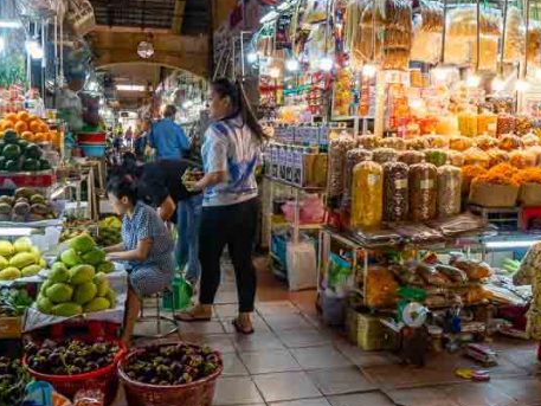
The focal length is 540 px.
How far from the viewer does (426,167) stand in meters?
4.69

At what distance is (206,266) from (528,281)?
8.51 feet

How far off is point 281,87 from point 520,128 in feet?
14.1

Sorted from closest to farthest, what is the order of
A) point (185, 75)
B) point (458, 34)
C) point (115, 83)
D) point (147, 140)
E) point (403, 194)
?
point (403, 194)
point (458, 34)
point (147, 140)
point (185, 75)
point (115, 83)

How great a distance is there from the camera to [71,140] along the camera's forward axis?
8288 mm

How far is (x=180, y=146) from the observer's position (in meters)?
7.70

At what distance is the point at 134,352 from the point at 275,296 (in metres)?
2.71

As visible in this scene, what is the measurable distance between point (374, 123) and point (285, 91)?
3319 millimetres

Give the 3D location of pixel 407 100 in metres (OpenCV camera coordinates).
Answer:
(1.59, -1.21, 6.29)

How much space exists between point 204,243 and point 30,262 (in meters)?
1.48

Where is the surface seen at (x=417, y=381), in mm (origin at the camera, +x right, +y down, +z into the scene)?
(1061, 1290, 4139)

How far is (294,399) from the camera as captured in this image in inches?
149

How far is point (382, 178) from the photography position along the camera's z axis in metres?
4.64

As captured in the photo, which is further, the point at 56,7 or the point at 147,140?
the point at 147,140

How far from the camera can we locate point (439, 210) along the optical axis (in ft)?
15.8

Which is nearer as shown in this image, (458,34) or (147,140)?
(458,34)

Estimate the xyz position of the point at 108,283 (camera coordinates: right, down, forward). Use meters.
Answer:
(-1.16, 0.56, 3.83)

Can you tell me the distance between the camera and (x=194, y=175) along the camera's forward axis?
7382mm

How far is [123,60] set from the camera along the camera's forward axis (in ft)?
53.6

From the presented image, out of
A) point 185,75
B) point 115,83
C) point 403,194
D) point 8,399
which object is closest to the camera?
point 8,399

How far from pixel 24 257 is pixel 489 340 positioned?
3933 mm

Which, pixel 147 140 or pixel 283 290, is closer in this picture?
pixel 283 290

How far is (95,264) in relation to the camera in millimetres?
3719
